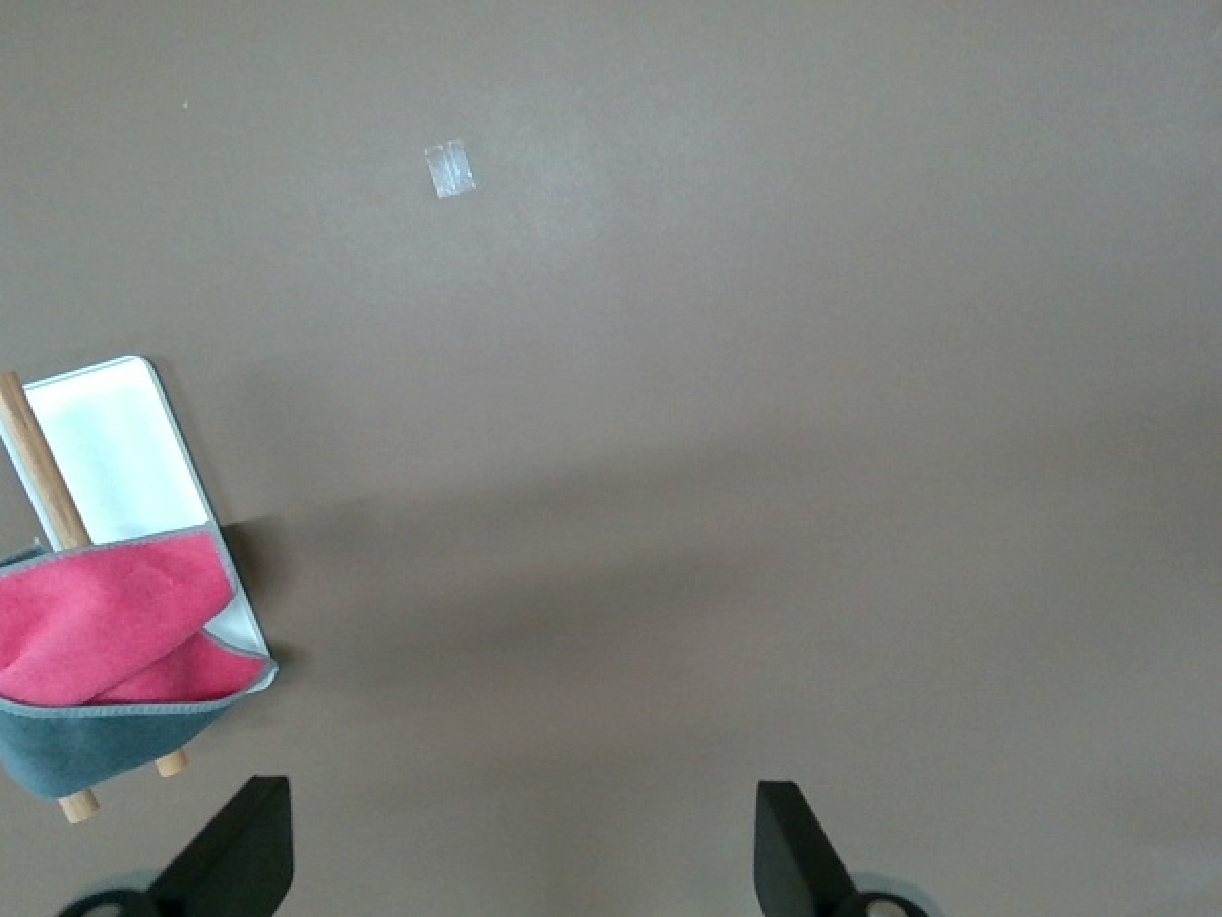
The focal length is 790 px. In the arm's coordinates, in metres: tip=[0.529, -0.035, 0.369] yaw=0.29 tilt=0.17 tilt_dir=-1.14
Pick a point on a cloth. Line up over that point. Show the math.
Cloth: pixel (94, 671)
Spot straight below the gripper: (548, 450)
Gap right in the picture ≈ -0.242 m
Gap up in the picture ≈ -0.088 m
Picture right, in the arm's axes = (cos(yaw), sin(yaw)) = (cos(0.29), sin(0.29)) = (0.958, 0.286)
Picture up, in the arm's axes = (-sin(yaw), cos(yaw)) = (-0.286, 0.958)
Move = gap right × picture right + gap up × picture up = -0.242 × (0.958, 0.286) + (-0.088) × (-0.286, 0.958) = (-0.207, -0.154) m
Goal = tip + move = (0.529, -0.035) + (-0.207, -0.154) = (0.322, -0.189) m
Distance to move = √((-0.207)² + (-0.154)²) = 0.258 m
Already lined up (within 0.02 m)? 0.258 ≥ 0.02, so no
